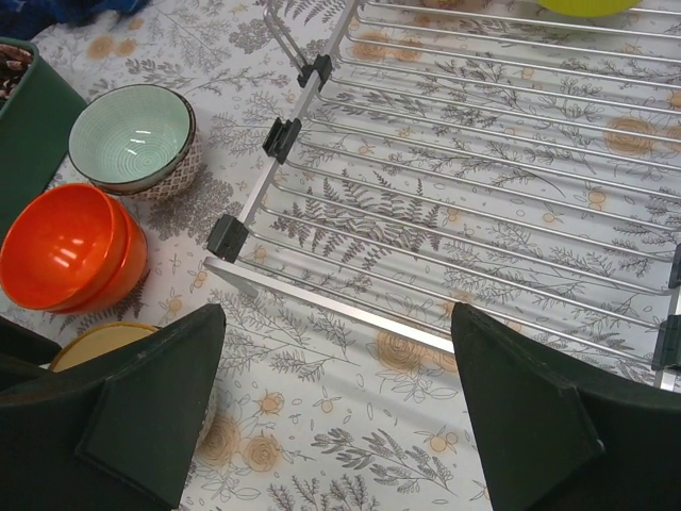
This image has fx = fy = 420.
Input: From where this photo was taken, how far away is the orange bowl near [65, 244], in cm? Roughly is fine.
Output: About 38 centimetres.
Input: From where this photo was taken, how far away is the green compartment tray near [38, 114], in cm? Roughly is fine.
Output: About 43 centimetres.
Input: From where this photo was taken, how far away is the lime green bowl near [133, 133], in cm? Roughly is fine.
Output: About 40 centimetres.
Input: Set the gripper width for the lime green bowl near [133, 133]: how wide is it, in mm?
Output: The lime green bowl near [133, 133]: about 110 millimetres.
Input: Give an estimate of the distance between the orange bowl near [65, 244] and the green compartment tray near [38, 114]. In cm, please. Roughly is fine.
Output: Straight line: 17 centimetres.
